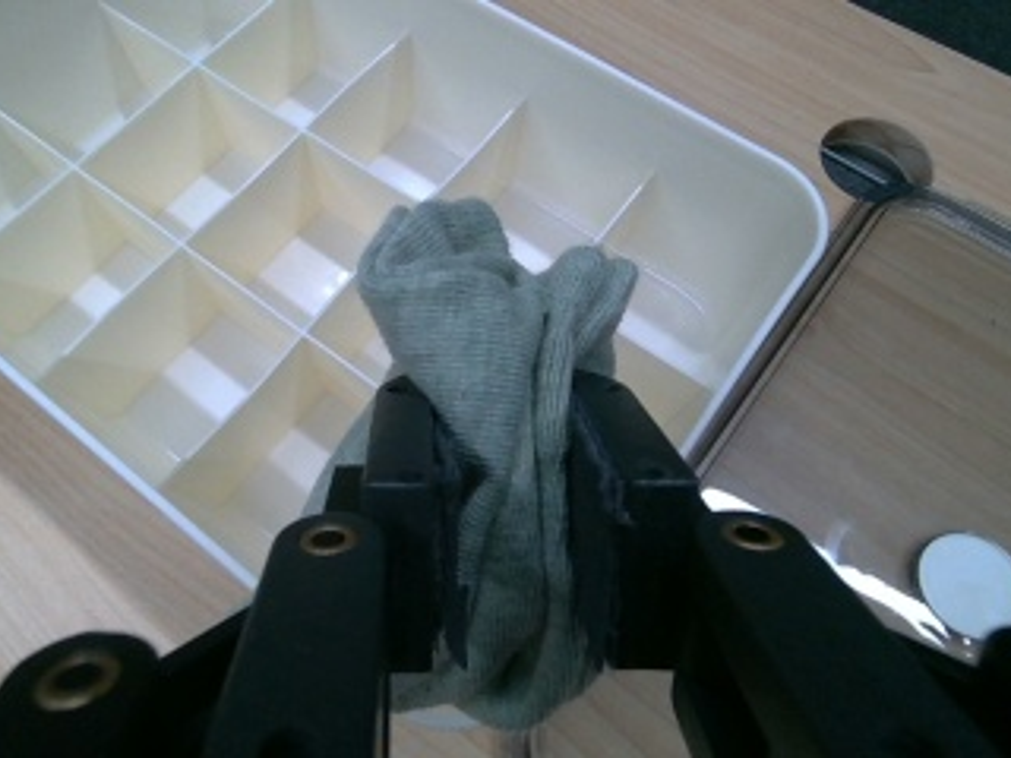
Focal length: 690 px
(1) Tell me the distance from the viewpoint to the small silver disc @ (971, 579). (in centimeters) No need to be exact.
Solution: 24 cm.
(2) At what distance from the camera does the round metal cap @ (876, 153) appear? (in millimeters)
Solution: 311 mm.
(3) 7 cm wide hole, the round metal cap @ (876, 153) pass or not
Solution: Yes.
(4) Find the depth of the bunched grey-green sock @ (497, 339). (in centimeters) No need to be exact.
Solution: 9 cm.
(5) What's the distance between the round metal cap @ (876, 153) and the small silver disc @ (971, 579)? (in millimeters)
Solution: 189 mm.
